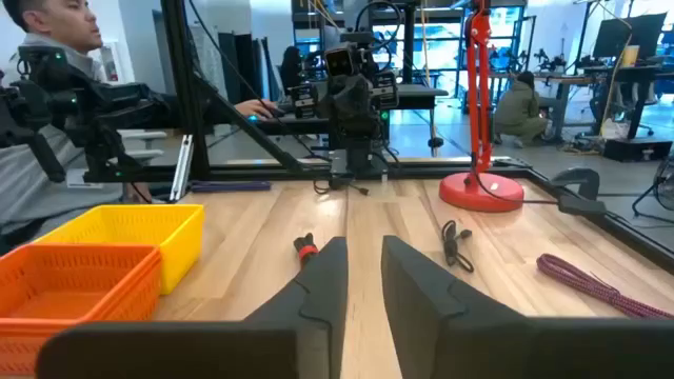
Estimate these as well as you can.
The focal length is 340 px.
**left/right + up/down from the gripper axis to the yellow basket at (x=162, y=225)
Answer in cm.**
24.3 left / 14.9 down

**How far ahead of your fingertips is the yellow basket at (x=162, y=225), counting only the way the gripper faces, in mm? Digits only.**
319

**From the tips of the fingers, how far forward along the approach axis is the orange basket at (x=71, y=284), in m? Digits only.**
0.216

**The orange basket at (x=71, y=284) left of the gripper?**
Yes

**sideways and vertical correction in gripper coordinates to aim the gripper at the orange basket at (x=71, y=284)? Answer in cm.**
30.0 left / 17.0 down

